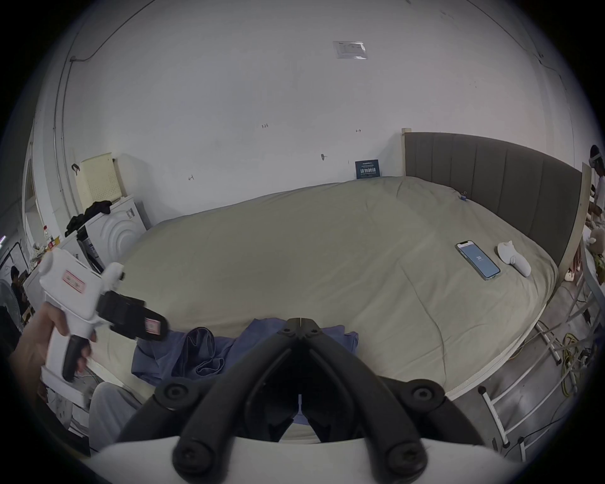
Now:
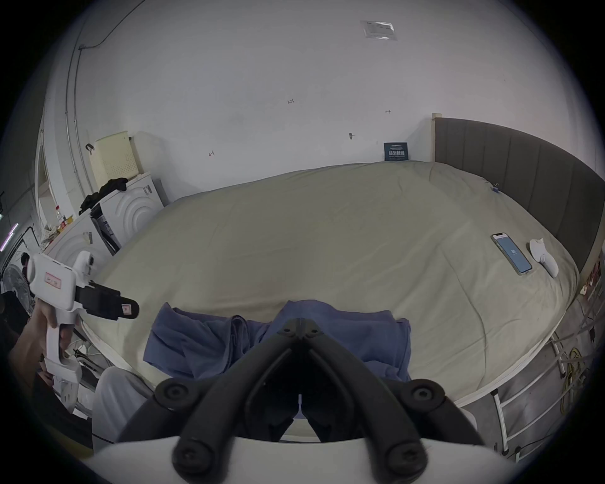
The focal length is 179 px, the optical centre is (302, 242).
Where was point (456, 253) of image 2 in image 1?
[415, 266]
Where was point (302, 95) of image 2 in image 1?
[275, 119]
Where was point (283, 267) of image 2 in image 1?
[253, 288]
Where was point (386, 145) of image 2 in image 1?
[357, 163]
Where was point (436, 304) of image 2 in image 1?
[391, 316]
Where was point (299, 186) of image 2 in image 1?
[273, 209]
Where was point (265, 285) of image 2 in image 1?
[236, 306]
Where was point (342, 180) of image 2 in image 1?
[313, 202]
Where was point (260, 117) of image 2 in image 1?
[236, 142]
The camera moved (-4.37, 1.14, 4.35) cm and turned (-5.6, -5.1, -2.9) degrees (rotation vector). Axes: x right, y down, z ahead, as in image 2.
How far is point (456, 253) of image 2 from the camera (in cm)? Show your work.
Same point in image 1: (415, 266)
Lens distortion: too large to triangulate
Estimated depth ≈ 29.3 cm
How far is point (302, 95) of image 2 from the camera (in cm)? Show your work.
Same point in image 1: (275, 119)
Lens distortion: too large to triangulate
Estimated depth ≈ 85.1 cm
